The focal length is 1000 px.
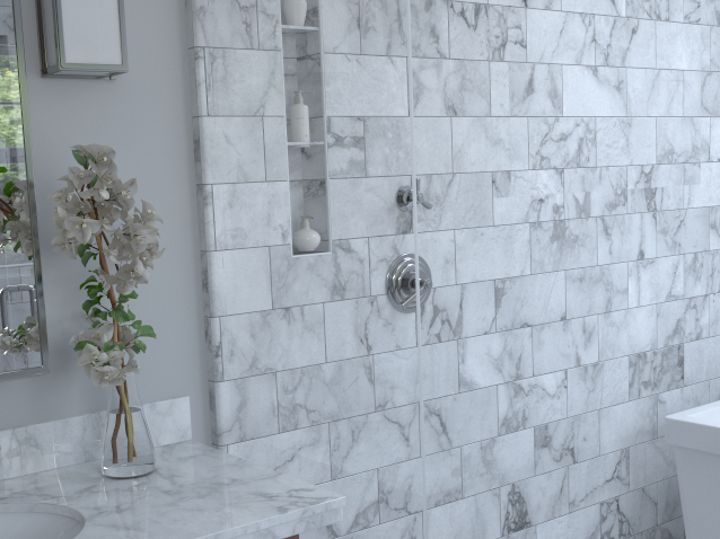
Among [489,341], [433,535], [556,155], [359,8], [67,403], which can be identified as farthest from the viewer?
[359,8]

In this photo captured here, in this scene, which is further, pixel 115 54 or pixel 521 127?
pixel 521 127

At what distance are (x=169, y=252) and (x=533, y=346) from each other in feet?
8.49

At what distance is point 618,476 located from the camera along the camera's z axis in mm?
4502

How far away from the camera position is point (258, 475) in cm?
212

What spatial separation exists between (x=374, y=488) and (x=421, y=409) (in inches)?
16.0

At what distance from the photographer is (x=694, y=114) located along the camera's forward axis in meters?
5.39

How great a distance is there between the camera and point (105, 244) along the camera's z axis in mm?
2294

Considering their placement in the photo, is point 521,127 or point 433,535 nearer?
point 433,535

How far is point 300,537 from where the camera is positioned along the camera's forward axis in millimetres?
4495

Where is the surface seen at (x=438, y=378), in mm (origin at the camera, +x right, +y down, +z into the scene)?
(355, 494, 4533)

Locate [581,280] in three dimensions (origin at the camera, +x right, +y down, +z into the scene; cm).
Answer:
(106, 5, 483)

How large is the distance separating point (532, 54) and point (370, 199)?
1181mm

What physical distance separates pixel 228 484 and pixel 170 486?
120 millimetres

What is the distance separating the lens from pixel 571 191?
198 inches

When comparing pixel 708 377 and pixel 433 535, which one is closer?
pixel 433 535

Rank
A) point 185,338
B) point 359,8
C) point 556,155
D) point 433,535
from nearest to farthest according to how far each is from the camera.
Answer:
point 185,338 < point 433,535 < point 556,155 < point 359,8

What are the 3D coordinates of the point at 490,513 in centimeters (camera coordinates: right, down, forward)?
(56, 105, 428)

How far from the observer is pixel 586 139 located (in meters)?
5.16

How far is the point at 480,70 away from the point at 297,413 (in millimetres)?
2023

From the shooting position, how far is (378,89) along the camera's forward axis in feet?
17.3

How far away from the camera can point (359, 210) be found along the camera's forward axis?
500 centimetres

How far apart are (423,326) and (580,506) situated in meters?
1.06
